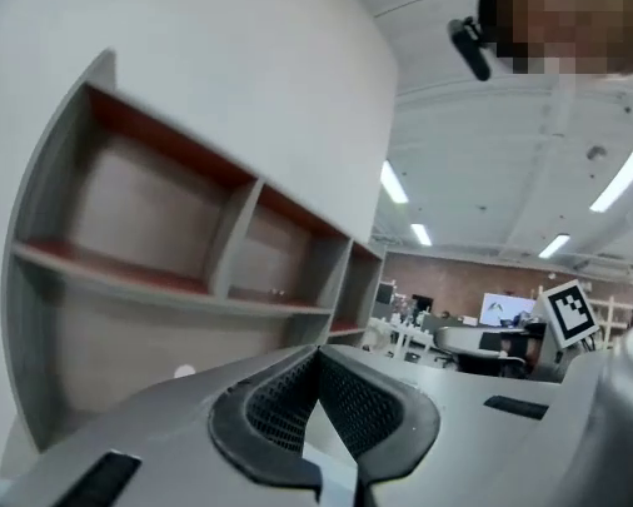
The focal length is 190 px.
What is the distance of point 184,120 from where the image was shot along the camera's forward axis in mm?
290

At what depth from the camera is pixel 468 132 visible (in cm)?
146.9

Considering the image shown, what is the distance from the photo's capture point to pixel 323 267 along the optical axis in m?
0.562

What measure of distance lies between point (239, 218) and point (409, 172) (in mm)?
2898

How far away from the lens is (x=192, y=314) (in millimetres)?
354

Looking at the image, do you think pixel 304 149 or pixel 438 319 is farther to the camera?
pixel 438 319

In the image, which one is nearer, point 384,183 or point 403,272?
point 384,183

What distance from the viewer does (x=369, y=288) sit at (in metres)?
0.719

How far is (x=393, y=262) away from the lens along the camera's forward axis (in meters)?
4.880

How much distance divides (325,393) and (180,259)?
1.213 ft

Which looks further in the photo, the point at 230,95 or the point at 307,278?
the point at 307,278

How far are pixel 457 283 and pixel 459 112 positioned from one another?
4012 millimetres

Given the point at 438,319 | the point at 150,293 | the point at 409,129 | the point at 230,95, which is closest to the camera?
the point at 150,293

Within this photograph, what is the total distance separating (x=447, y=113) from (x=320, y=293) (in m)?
2.141

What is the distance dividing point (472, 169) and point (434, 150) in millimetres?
617

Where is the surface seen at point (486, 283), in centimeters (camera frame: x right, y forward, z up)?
(411.3, 366.2, -73.4)

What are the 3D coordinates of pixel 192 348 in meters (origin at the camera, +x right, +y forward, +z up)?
(-0.281, 0.355, -0.217)

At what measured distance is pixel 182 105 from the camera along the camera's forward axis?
27.7 cm

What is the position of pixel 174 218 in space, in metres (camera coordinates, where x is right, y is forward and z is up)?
(-0.276, 0.312, 0.068)

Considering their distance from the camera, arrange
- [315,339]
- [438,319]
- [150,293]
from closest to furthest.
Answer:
[150,293]
[315,339]
[438,319]

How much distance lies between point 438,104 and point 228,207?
2.132 metres

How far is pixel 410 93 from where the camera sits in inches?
52.60

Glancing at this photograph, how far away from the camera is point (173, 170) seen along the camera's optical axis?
0.295 m
